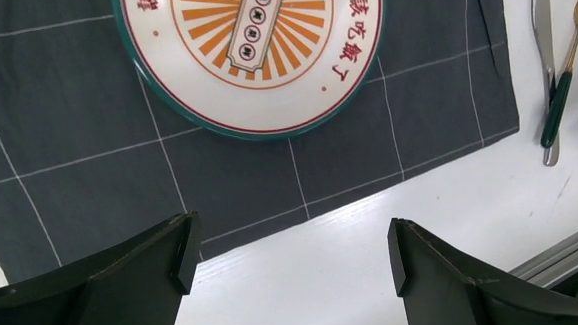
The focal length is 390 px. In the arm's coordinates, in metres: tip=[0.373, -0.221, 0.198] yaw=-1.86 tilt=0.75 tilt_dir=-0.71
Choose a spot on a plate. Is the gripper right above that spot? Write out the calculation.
Plate: pixel (253, 33)
Where the gripper would land: (221, 158)
Error right in the picture ≈ 0.027 m
Error up in the picture ≈ 0.096 m
Picture right, in the arm's axes = (cos(yaw), sin(yaw)) = (cos(-1.86), sin(-1.86)) = (-0.285, -0.958)
Picture up, in the arm's axes = (-sin(yaw), cos(yaw)) = (0.958, -0.285)
Move = error right × picture right + error up × picture up = 0.027 × (-0.285, -0.958) + 0.096 × (0.958, -0.285) = (0.084, -0.053) m
New position = tip + move = (0.373, -0.221) + (0.084, -0.053) = (0.457, -0.274) m
Distance to move = √(0.084² + (-0.053)²) = 0.099 m
Lined up (within 0.02 m)? 0.099 ≥ 0.02, so no
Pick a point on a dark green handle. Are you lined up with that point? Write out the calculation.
Dark green handle: pixel (553, 120)
Where the gripper would land: (221, 158)
Error right in the picture ≈ 0.350 m
Error up in the picture ≈ 0.028 m
Picture right, in the arm's axes = (cos(yaw), sin(yaw)) = (cos(-1.86), sin(-1.86)) = (-0.285, -0.958)
Picture up, in the arm's axes = (-sin(yaw), cos(yaw)) = (0.958, -0.285)
Move = error right × picture right + error up × picture up = 0.350 × (-0.285, -0.958) + 0.028 × (0.958, -0.285) = (-0.073, -0.343) m
New position = tip + move = (0.373, -0.221) + (-0.073, -0.343) = (0.300, -0.564) m
Distance to move = √((-0.073)² + (-0.343)²) = 0.351 m
Lined up (within 0.02 m)? 0.351 ≥ 0.02, so no
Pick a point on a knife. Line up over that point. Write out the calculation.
Knife: pixel (542, 20)
Where the gripper would land: (221, 158)
Error right in the picture ≈ 0.323 m
Error up in the picture ≈ 0.127 m
Picture right, in the arm's axes = (cos(yaw), sin(yaw)) = (cos(-1.86), sin(-1.86)) = (-0.285, -0.958)
Picture up, in the arm's axes = (-sin(yaw), cos(yaw)) = (0.958, -0.285)
Move = error right × picture right + error up × picture up = 0.323 × (-0.285, -0.958) + 0.127 × (0.958, -0.285) = (0.030, -0.346) m
New position = tip + move = (0.373, -0.221) + (0.030, -0.346) = (0.403, -0.567) m
Distance to move = √(0.030² + (-0.346)²) = 0.347 m
Already lined up (within 0.02 m)? 0.347 ≥ 0.02, so no
